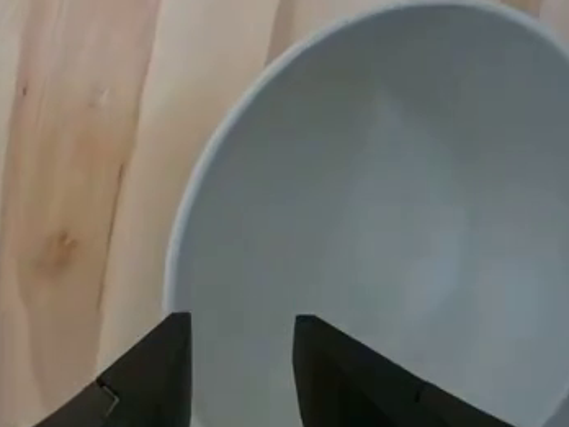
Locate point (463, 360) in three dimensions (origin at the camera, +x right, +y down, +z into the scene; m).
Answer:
(0.086, 0.073, 0.273)

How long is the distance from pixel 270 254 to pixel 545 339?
0.125m

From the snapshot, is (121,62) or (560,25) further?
(560,25)

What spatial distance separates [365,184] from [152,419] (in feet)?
0.659

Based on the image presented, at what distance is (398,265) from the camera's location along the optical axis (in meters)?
0.266

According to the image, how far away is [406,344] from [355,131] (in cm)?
11.0

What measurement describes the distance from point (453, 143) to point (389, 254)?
0.188 ft

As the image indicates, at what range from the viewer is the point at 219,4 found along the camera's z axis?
20.9 centimetres

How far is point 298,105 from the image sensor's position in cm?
22.5

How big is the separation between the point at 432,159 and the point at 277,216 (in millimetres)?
79

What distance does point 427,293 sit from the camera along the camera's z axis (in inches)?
10.84

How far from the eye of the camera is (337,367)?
8.2cm

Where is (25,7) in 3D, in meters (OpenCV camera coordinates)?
(-0.090, -0.072, 0.175)

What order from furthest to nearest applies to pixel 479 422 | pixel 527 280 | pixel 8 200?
pixel 527 280, pixel 8 200, pixel 479 422

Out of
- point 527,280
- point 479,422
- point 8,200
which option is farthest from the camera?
point 527,280

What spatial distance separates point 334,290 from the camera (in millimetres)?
251

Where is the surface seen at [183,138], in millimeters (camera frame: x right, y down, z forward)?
(-40, -30, 208)

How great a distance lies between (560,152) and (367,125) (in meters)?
0.075

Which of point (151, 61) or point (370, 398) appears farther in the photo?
point (151, 61)

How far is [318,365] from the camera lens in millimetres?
89

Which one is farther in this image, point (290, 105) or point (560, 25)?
point (560, 25)

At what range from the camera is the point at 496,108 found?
0.230m

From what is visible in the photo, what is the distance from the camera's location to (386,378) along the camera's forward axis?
78 millimetres
